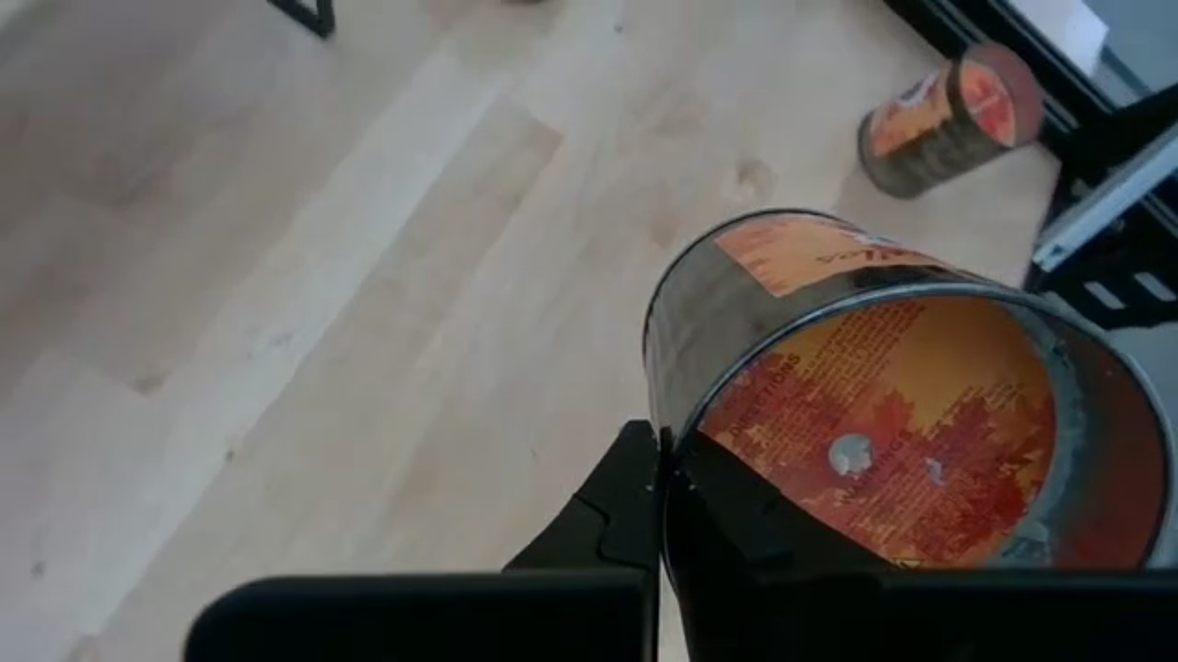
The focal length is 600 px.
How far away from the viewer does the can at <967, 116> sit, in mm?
377 millimeters or so.

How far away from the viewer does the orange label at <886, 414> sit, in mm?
123 millimeters or so.

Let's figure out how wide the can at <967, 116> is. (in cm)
Somewhere near 6.9 centimeters.

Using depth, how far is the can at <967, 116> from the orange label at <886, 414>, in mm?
Around 348 millimeters.

